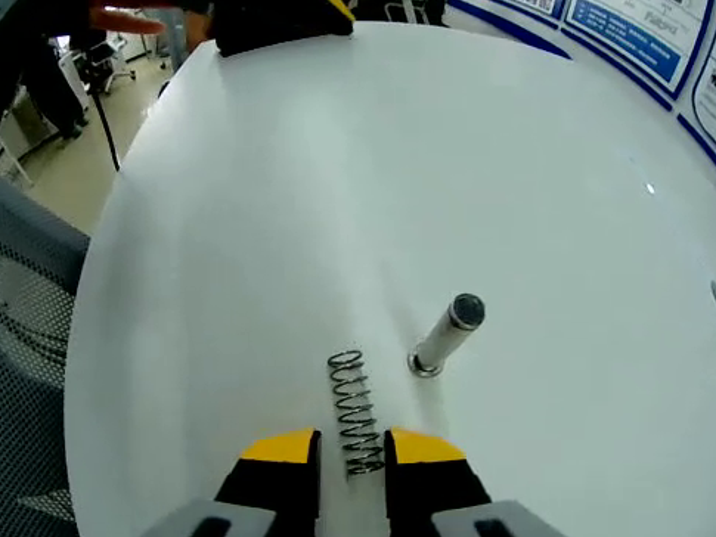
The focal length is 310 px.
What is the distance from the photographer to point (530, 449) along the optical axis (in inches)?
4.43

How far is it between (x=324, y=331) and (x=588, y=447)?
6.12 inches

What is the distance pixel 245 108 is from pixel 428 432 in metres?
0.302

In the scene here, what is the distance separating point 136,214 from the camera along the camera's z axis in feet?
0.603

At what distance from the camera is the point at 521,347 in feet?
0.465

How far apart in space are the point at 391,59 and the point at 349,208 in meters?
0.293

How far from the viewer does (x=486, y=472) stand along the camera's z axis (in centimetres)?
10.8

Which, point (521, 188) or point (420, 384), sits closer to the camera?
point (420, 384)

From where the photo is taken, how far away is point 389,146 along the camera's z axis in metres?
0.225

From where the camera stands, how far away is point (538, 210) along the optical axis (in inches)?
7.79

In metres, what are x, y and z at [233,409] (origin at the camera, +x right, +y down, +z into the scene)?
(-0.055, 0.062, 0.121)

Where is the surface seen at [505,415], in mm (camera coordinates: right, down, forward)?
(70, 68, 123)

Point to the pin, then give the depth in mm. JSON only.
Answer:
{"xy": [446, 335], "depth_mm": 95}

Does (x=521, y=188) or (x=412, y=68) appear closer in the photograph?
(x=521, y=188)

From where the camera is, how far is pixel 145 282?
15.4cm

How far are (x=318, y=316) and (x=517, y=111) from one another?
317 millimetres

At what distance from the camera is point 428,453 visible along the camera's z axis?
79 millimetres

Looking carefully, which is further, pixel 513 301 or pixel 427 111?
pixel 427 111
